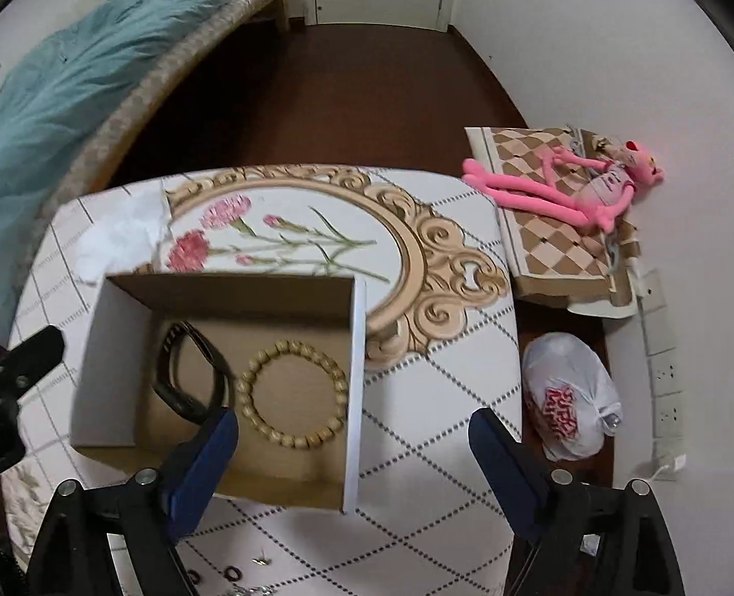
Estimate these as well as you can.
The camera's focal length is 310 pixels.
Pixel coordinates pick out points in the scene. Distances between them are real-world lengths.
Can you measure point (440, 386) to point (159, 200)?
11.8 inches
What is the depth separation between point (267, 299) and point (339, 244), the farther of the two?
2.4 inches
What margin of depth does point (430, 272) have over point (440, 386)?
1.4 inches
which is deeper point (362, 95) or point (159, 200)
point (362, 95)
